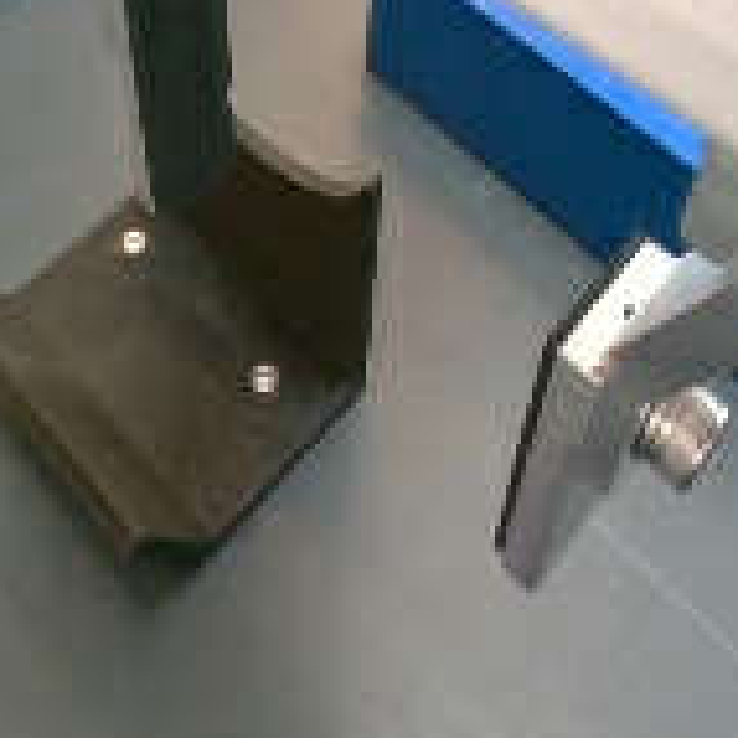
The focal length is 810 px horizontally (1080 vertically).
Question: Distance of the spot at (131, 709) from the lens? In cm, please.
Answer: Close to 23.5 centimeters.

Question: Distance of the spot at (141, 343) from the lens? In cm, please.
Answer: Close to 29.9 centimeters.

Question: Distance of the spot at (363, 477) from the lens? In cm, please.
Answer: Close to 28.5 centimeters.

Question: Distance of the spot at (436, 425) from the lens? In cm, please.
Answer: Close to 29.9 centimeters.

Question: Distance of the spot at (276, 508) from the lens? In cm, please.
Answer: Close to 27.6 centimeters.

Question: Distance of the spot at (425, 131) from the lens? In cm, please.
Answer: Close to 38.3 centimeters.

Question: What is the Euclidean distance between the spot at (276, 209) and the spot at (141, 343)? In cm, please.
Answer: That's roughly 6.5 centimeters.

